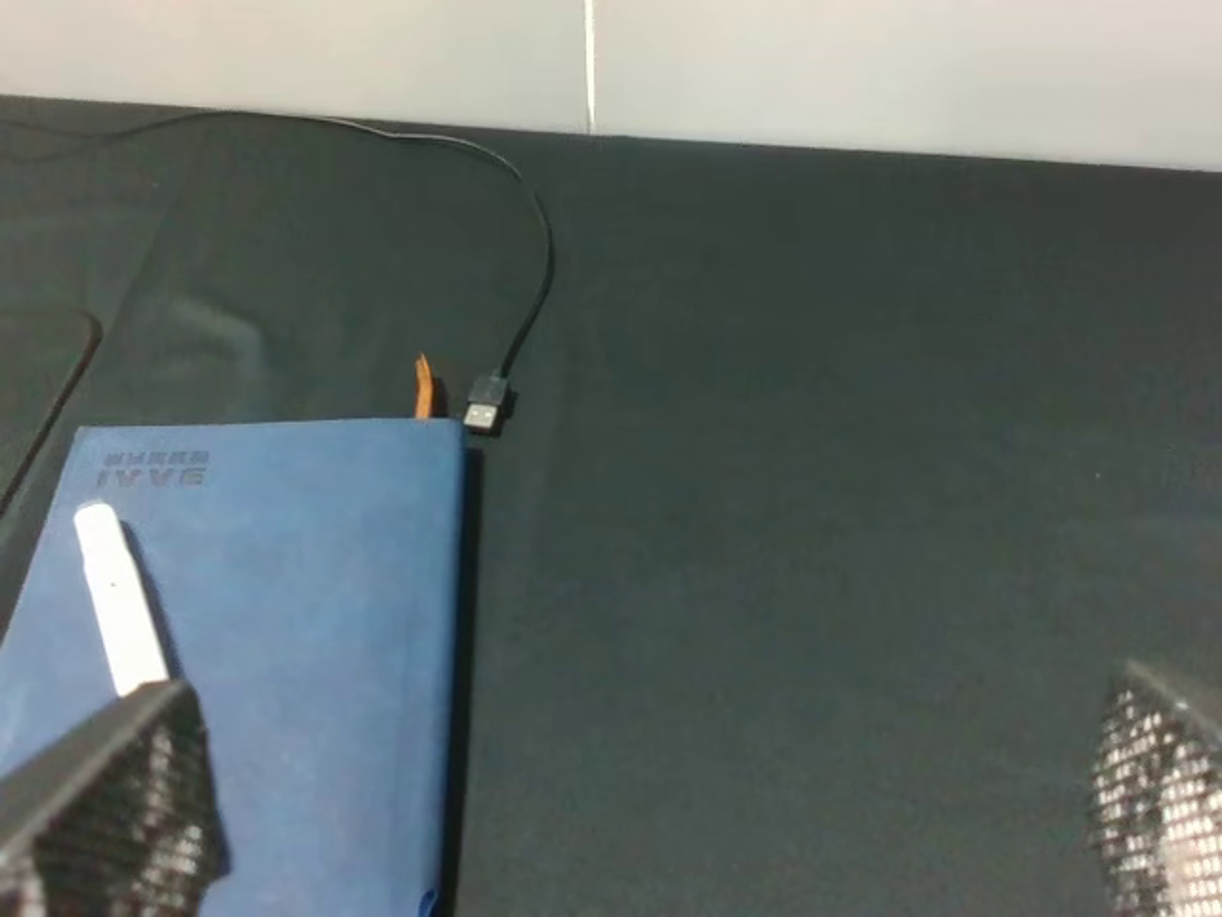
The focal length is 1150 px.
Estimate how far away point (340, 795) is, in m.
0.345
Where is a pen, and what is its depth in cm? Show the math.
Pixel: (119, 591)
Edges: (93, 603), (145, 589)
Size in the image = sqrt((145 - 93)^2 + (603 - 589)^2) = 54 px
True size ≈ 1.8 cm
Distance from the camera = focal length * true size / size in the image = 1150 * 1.8 / 54 = 38.3 cm
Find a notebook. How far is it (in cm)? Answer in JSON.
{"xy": [306, 629], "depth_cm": 38.4}
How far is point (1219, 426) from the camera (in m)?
0.472
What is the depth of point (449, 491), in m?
0.423
